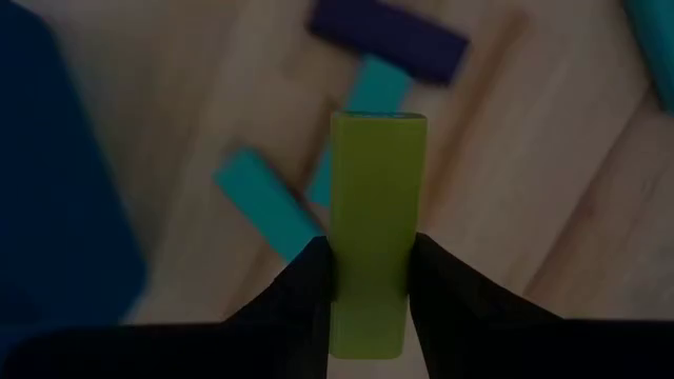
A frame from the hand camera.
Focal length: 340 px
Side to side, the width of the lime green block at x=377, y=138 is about 0.9 in.
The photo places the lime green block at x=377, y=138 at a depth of 3.1 in.
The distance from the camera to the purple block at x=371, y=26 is 6.1 in.
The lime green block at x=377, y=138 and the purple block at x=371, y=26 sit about 3.9 in from each other.
